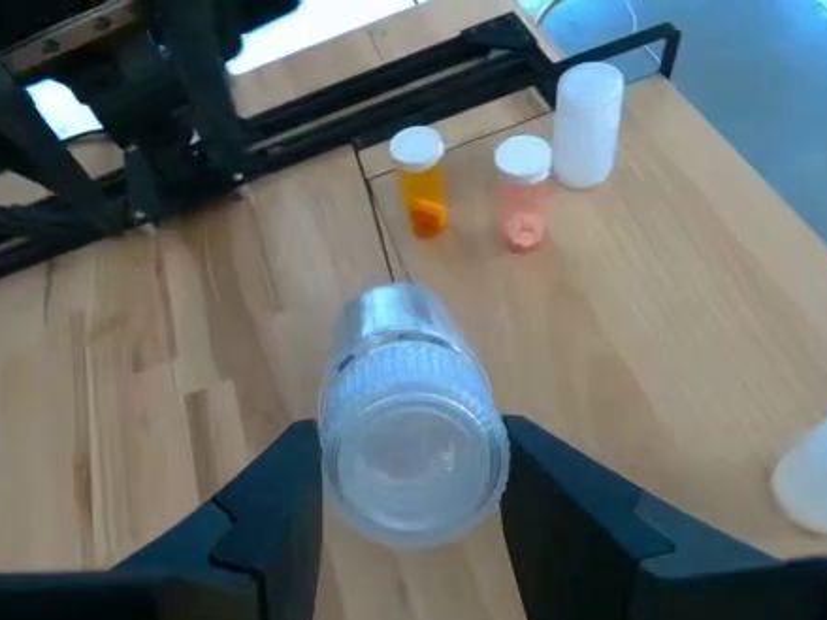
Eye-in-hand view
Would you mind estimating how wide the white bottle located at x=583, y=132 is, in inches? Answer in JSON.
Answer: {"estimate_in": 1.3}
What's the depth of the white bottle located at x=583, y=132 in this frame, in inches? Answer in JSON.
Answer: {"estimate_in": 12.5}
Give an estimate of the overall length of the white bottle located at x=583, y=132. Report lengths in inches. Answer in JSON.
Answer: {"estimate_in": 2.5}
